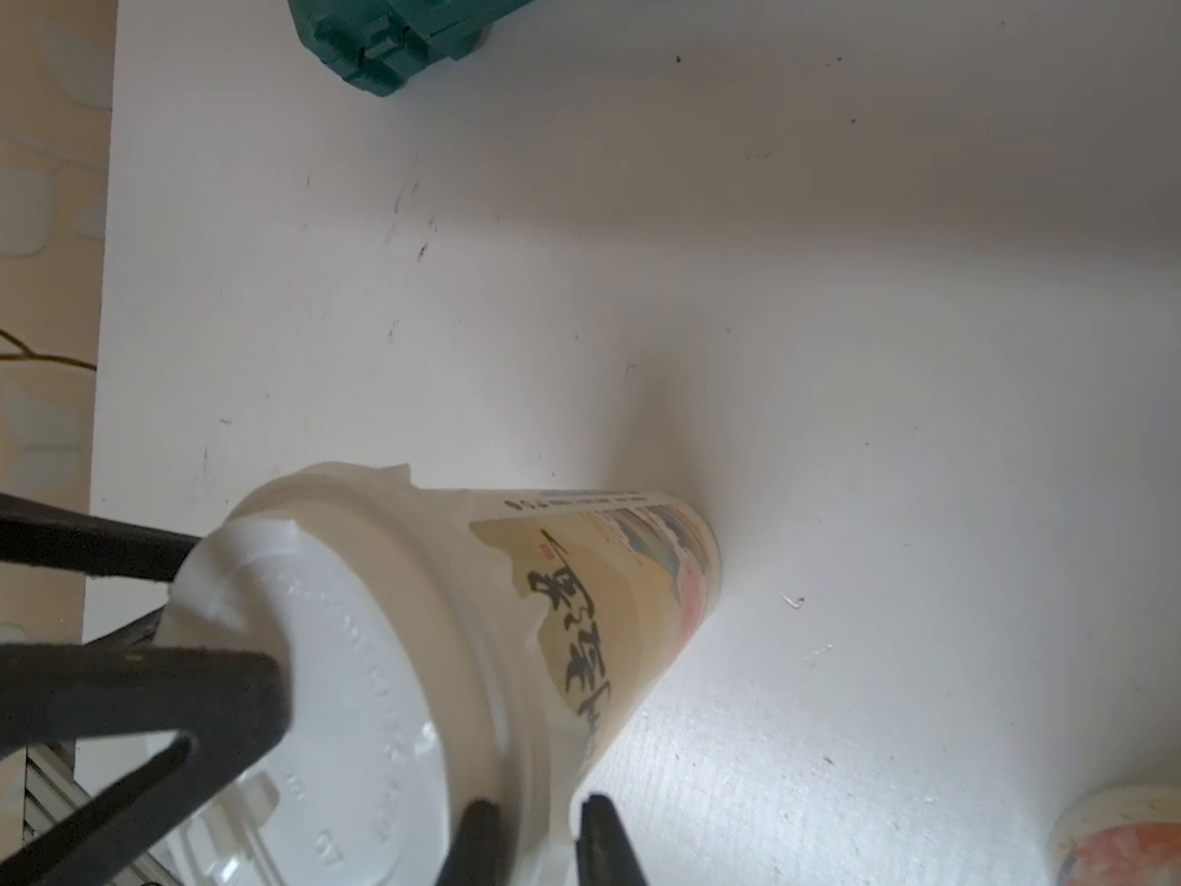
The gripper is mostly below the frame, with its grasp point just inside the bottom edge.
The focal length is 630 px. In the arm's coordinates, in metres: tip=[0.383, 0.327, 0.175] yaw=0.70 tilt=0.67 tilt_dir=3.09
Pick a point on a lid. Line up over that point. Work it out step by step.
Lid: pixel (365, 763)
Spot straight below the gripper: (560, 807)
Offset right in the picture: about -0.033 m
Offset up in the picture: about 0.004 m
Picture right, in the arm's axes = (cos(yaw), sin(yaw)) = (cos(0.70), sin(0.70)) = (0.765, 0.644)
Picture up, in the arm's axes = (-sin(yaw), cos(yaw)) = (-0.644, 0.765)
Move = offset right * picture right + offset up * picture up = -0.033 * (0.765, 0.644) + 0.004 * (-0.644, 0.765) = (-0.028, -0.018) m
Target = tip + move = (0.383, 0.327) + (-0.028, -0.018) = (0.355, 0.309) m
Distance to move = sqrt((-0.028)^2 + (-0.018)^2) = 0.033 m
Already lined up (within 0.02 m)? 0.033 >= 0.02, so no
